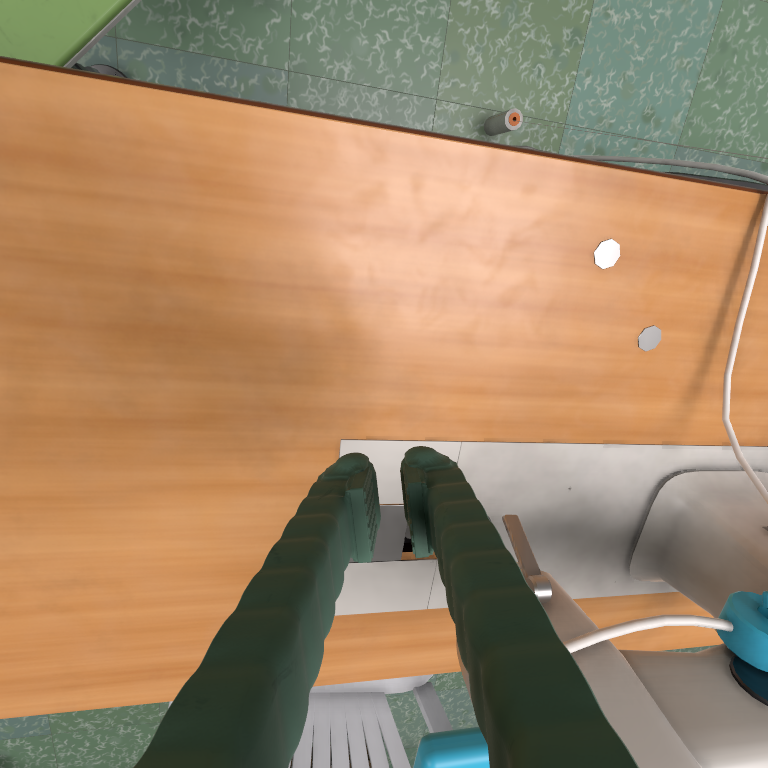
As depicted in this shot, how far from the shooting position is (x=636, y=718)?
237 mm

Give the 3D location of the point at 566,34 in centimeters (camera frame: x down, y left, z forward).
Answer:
(-72.3, -37.8, 97.0)

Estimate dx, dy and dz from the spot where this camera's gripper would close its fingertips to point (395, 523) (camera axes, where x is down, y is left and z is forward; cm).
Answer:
(6.4, -0.7, 16.7)

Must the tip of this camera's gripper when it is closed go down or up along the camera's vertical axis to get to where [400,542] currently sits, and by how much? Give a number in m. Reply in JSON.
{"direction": "down", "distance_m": 0.083}

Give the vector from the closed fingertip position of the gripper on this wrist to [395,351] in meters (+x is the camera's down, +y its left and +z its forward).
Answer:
(-0.077, -0.005, 0.111)

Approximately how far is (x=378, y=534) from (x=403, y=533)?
0.022m

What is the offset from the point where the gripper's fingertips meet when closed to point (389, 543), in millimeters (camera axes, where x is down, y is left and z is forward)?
(83, -2, 174)

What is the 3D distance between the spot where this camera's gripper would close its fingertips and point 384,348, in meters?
0.134

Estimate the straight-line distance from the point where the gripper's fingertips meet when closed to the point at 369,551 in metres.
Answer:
0.038

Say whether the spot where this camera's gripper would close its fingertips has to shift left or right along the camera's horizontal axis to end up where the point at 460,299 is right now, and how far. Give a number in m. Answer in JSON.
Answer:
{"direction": "right", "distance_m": 0.051}

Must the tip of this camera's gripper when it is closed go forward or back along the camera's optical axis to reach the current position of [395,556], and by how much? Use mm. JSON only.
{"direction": "forward", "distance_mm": 180}

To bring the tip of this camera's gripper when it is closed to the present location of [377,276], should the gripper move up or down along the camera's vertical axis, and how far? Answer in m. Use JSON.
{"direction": "up", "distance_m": 0.126}

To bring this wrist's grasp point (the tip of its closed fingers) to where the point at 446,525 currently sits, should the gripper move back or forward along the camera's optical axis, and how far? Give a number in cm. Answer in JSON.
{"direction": "back", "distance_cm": 7.3}

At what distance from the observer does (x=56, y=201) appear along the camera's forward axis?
265 millimetres

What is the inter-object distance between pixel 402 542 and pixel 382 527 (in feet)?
0.084

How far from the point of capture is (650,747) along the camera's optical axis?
22.5 centimetres

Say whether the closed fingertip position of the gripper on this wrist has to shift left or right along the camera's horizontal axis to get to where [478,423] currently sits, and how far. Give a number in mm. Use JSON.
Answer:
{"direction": "right", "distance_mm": 73}

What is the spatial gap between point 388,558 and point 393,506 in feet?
0.178

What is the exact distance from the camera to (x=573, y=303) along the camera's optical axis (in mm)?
353

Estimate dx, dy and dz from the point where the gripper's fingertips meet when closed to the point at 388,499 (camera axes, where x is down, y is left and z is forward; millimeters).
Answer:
(41, -1, 156)
